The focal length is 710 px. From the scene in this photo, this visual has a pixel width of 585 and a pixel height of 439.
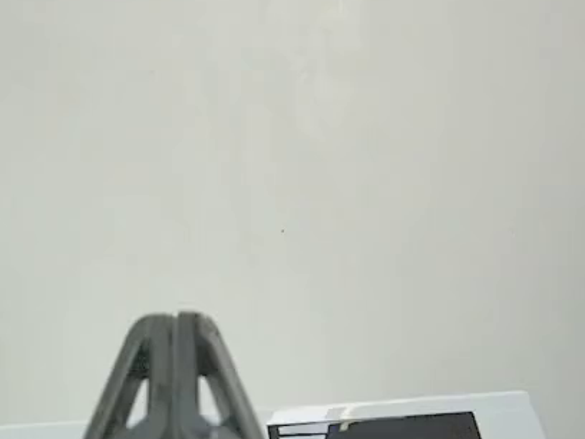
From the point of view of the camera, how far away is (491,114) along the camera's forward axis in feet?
3.88

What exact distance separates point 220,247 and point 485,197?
1.350ft

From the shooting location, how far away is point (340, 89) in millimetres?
1176

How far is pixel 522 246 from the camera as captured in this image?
1.10 m

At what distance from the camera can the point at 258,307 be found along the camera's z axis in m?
1.03

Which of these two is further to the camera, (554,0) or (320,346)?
(554,0)

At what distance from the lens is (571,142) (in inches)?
46.23

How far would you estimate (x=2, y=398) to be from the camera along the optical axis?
939mm

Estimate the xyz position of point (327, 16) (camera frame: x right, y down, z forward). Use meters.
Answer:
(0.053, -0.333, 1.224)

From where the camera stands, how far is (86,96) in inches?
44.60

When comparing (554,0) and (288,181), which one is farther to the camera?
(554,0)

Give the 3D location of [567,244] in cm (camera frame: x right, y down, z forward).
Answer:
(40.4, 4.1, 111.2)

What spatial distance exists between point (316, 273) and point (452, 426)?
553 mm

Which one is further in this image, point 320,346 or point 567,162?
point 567,162

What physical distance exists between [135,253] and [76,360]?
0.18 m

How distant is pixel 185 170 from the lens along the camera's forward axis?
1.10 m

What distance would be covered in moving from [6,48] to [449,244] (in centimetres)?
78.4

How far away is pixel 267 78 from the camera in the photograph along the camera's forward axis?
117.3cm

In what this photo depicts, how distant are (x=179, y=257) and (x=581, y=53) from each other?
73.0 cm

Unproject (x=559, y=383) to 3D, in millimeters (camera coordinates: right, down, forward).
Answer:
(375, 235, 1033)

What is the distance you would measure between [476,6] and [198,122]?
1.655 feet
